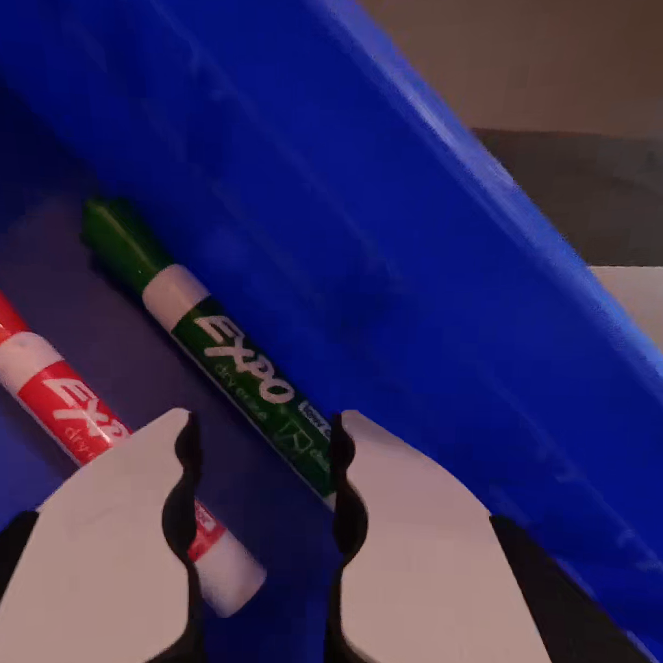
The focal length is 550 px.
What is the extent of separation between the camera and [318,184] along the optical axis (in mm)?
107

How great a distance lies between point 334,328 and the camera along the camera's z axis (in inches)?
5.21

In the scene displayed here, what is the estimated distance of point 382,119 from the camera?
90mm

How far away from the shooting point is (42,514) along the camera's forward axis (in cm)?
8.3

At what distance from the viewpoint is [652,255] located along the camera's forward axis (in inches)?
8.89

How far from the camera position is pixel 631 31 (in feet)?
0.816

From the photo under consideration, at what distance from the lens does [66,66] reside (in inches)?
5.55

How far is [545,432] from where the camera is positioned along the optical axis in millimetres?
105

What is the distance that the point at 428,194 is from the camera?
9.3cm
